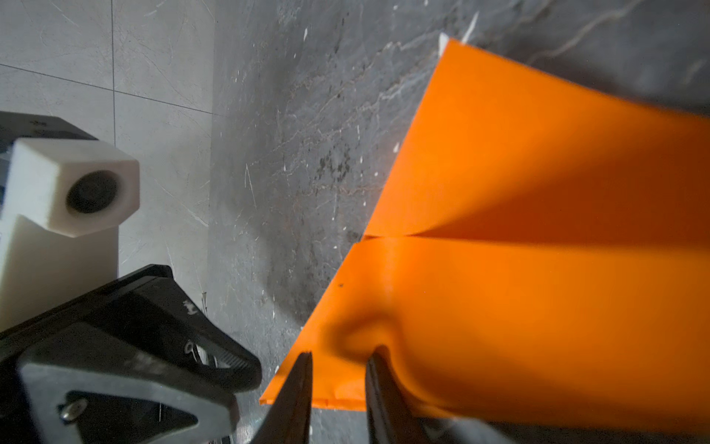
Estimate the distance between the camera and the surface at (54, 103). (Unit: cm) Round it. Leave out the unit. 47
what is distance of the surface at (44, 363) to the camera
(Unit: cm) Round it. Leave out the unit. 9
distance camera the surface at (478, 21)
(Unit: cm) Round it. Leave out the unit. 7
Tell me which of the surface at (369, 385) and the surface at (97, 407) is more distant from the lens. surface at (97, 407)
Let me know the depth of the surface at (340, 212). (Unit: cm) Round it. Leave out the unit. 12
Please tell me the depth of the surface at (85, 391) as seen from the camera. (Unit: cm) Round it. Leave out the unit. 10
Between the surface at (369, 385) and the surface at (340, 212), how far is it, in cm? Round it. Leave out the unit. 7
